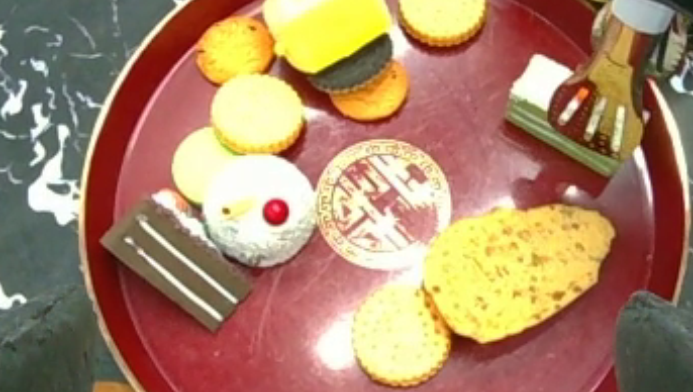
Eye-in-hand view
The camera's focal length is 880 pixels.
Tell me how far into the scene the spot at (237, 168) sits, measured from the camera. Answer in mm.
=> Depth: 429 mm.
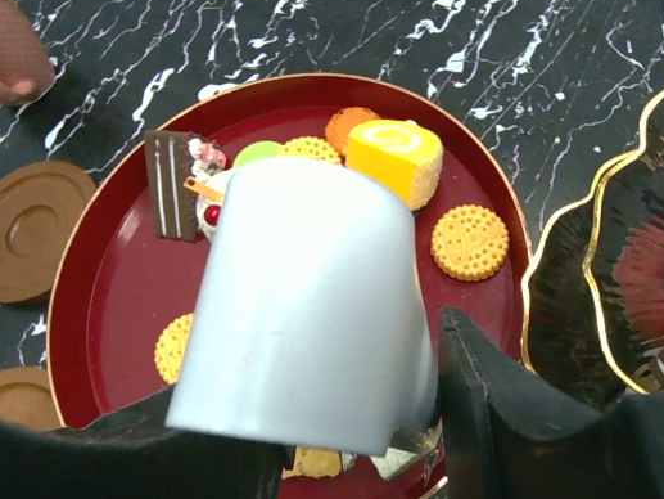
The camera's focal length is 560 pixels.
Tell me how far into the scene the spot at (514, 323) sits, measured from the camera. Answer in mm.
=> Depth: 315 mm.
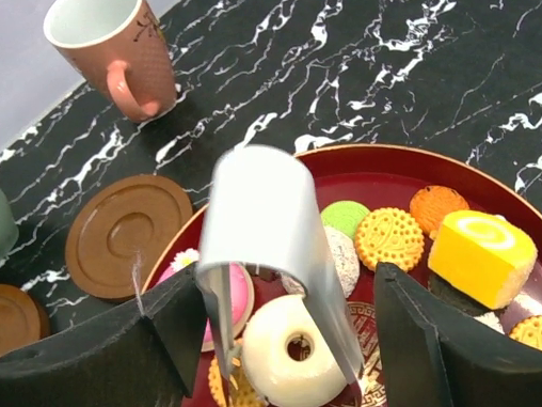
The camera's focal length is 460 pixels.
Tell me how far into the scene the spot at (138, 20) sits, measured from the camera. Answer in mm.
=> Depth: 370 mm.
